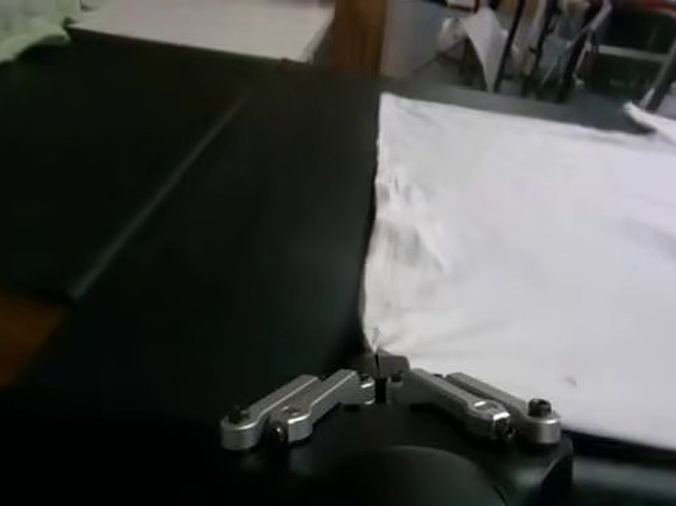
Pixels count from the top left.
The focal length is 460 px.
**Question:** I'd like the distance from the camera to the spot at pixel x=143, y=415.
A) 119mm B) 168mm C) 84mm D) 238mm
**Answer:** D)

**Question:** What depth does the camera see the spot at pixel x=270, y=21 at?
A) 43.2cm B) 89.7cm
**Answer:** B)

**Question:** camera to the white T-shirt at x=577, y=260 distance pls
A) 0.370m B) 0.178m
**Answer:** A)

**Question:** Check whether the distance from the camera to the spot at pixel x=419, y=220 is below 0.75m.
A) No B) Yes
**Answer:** B)

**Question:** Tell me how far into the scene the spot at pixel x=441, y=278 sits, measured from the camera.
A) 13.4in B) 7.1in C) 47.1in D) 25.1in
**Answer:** A)

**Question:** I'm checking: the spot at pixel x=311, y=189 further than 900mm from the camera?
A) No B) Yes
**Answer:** A)

